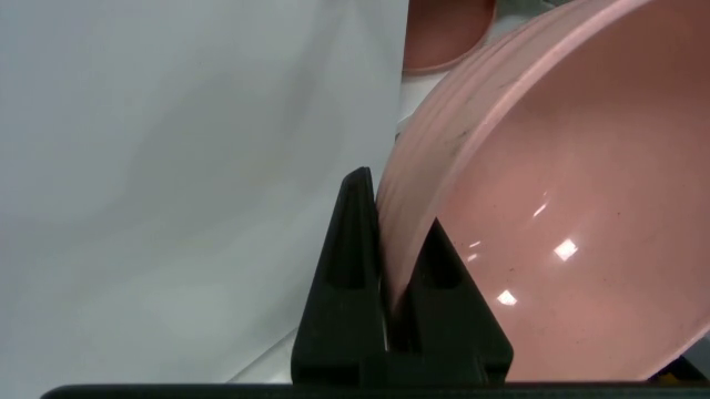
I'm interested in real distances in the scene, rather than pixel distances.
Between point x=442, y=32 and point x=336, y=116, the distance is 9 inches.
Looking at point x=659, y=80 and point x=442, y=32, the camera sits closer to point x=659, y=80.
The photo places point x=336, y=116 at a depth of 9 inches.
